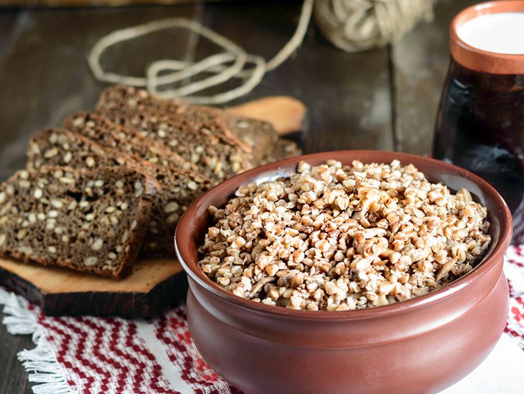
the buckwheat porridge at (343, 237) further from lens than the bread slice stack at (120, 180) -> no
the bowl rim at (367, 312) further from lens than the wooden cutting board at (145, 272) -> no
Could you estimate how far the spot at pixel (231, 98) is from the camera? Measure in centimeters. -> The depth is 100.8cm.
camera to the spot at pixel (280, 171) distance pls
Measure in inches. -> Somewhere near 27.8in.
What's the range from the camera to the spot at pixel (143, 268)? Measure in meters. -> 0.753m.
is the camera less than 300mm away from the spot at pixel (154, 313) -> no
